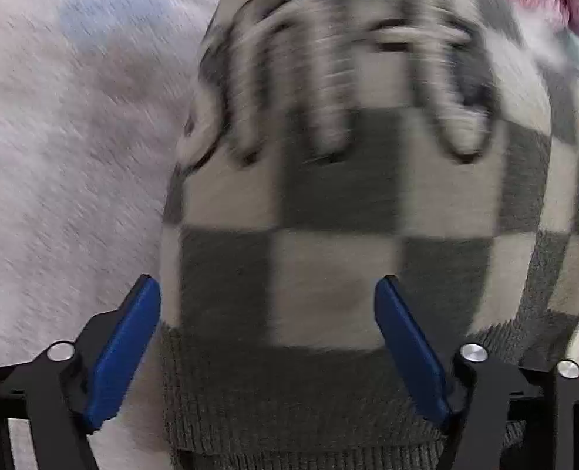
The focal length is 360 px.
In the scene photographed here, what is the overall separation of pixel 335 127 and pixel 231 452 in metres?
0.140

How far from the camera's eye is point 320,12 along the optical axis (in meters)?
0.111

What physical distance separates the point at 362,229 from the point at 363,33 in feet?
0.224

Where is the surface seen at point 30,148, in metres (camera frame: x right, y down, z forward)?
(-0.149, -0.045, 0.164)

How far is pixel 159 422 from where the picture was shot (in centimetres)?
19.5

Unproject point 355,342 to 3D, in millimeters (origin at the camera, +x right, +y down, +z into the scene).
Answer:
(24, 40, 127)

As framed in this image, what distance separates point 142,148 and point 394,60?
0.511 feet

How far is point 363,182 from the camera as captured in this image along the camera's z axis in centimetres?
11.6

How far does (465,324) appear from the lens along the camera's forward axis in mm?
129

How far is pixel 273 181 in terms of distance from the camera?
120 mm

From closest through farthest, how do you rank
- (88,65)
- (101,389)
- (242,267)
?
(101,389), (242,267), (88,65)

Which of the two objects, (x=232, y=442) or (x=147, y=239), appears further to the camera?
(x=147, y=239)

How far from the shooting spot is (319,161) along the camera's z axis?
11.6cm

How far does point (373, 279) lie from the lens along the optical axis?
12.2cm

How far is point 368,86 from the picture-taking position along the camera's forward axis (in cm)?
11.1

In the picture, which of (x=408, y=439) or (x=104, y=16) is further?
(x=104, y=16)

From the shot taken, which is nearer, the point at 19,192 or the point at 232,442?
the point at 232,442

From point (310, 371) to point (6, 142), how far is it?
201mm

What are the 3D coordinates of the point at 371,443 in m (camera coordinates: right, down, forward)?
(0.035, 0.089, 0.131)

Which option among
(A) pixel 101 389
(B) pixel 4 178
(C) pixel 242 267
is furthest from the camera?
(B) pixel 4 178

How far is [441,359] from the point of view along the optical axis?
0.078 metres

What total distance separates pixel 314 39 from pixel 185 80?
136mm

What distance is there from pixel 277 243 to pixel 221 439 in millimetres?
91
